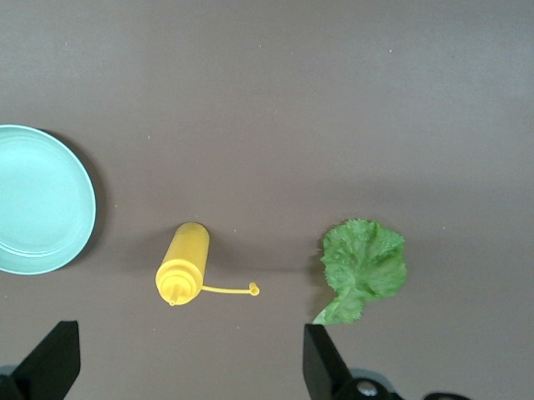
If the wrist camera were aimed at the lettuce, which way should it pan to aim at the yellow squeeze bottle at (181, 271), right or left?
left
In the camera image, which way should you move to go from the yellow squeeze bottle at (181, 271) toward the lettuce, right or left?
right
